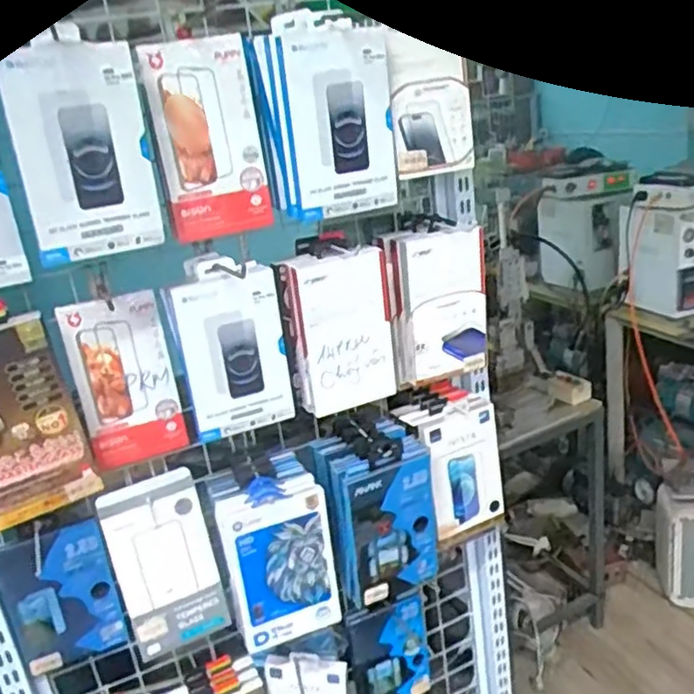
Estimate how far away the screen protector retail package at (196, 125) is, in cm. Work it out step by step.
Edge pixels: (184, 39), (223, 237)
Actual span ≈ 21.6 cm
Span in pixels = sqrt((223 - 184)^2 + (237 - 39)^2) = 202 px
Focal length ≈ 680 px
Distance from the camera = focal length * actual span / span in pixels = 680 * 21.6 / 202 = 72.7 cm
